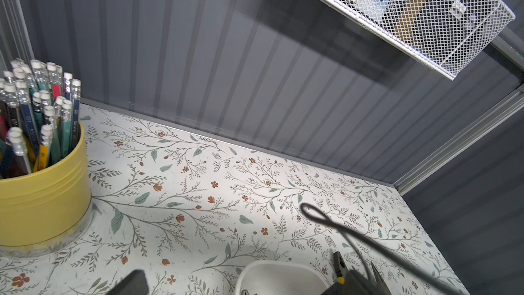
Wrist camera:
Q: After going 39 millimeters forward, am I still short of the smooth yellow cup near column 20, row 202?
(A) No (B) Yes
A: (B)
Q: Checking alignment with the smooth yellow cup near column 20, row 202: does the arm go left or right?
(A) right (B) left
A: (B)
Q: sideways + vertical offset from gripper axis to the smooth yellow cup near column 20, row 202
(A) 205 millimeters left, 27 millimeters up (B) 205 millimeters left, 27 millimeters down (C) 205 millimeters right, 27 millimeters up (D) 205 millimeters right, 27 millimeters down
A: (B)
